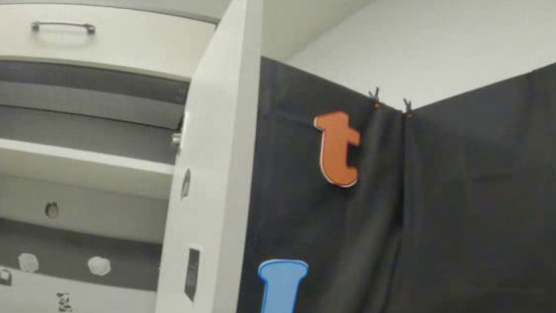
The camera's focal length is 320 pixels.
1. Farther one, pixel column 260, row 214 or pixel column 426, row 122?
Between pixel column 260, row 214 and pixel column 426, row 122, the more distant from the lens is pixel column 426, row 122.
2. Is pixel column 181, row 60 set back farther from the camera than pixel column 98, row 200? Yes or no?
No.
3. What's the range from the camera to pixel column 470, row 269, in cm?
The camera depth at pixel column 470, row 269 is 69.1 centimetres.
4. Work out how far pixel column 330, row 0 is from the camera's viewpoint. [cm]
The distance between the camera and pixel column 330, row 0 comes out to 171.6 centimetres.
